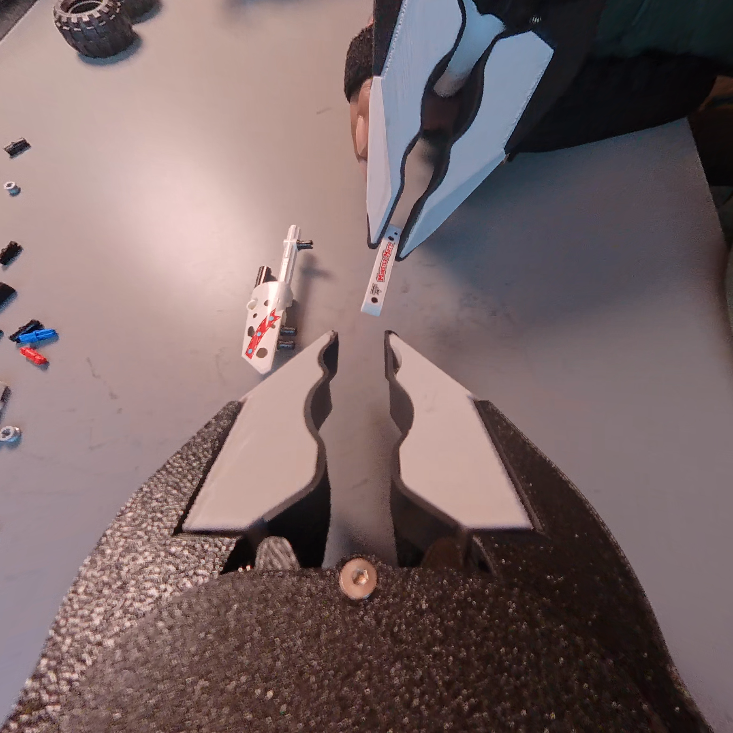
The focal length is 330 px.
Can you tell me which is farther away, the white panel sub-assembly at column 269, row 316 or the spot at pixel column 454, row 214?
the spot at pixel column 454, row 214

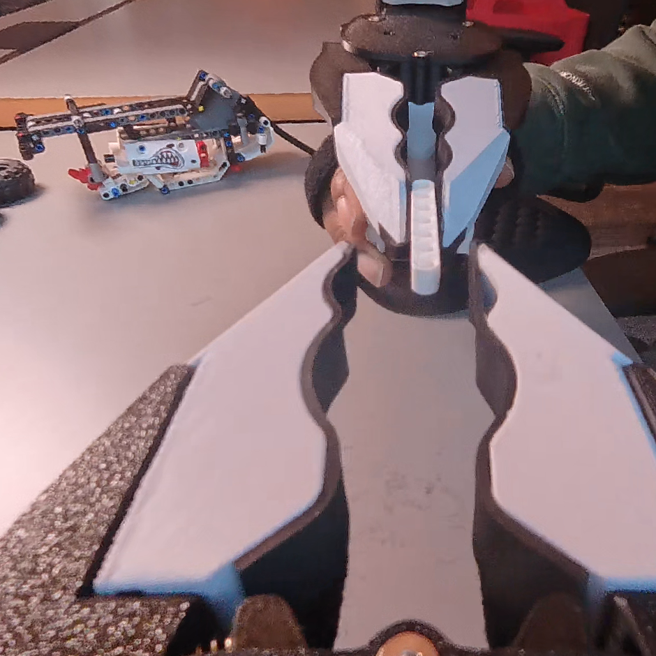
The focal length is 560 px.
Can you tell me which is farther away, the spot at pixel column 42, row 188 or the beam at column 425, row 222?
the spot at pixel column 42, row 188

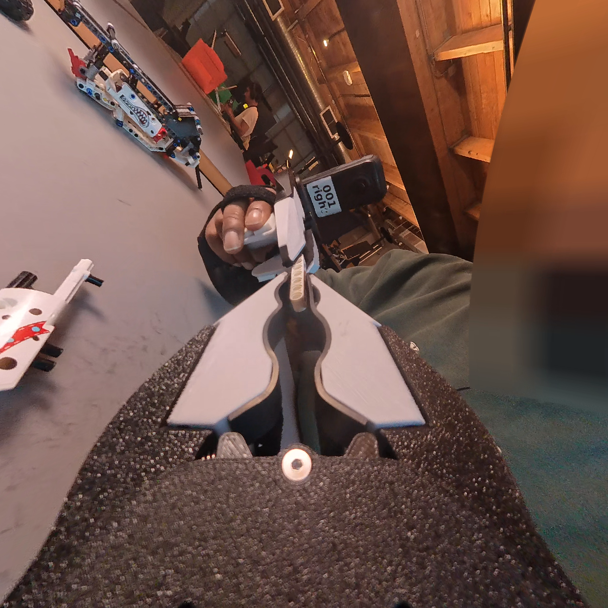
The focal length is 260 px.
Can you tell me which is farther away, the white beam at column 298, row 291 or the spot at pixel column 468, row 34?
the spot at pixel column 468, row 34

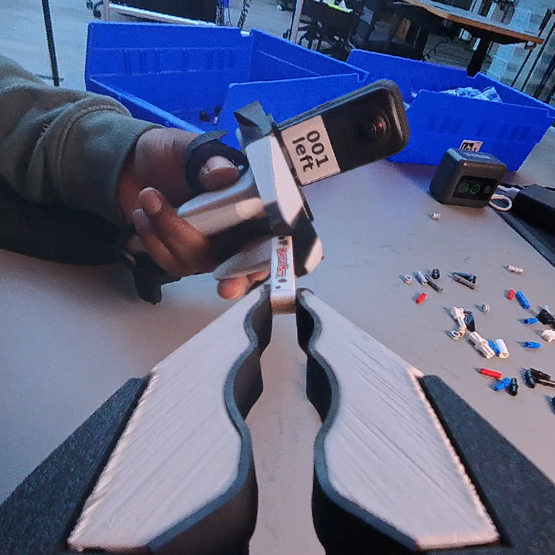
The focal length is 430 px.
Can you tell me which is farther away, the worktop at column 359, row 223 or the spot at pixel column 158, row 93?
the spot at pixel column 158, row 93

